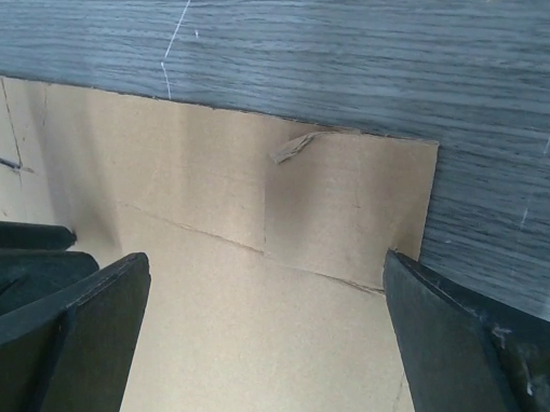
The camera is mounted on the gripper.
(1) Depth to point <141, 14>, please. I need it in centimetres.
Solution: 18.3 cm, roughly.
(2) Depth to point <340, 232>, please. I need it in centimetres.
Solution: 16.1 cm, roughly.
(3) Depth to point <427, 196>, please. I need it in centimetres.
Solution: 14.0 cm, roughly.
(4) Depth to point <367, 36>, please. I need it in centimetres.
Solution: 13.6 cm, roughly.
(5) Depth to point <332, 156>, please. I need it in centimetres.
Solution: 15.4 cm, roughly.
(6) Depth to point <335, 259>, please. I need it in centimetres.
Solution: 16.6 cm, roughly.
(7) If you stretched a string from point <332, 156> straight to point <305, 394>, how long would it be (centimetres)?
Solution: ~11.3 cm
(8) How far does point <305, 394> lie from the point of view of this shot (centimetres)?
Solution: It's 19.5 cm away.
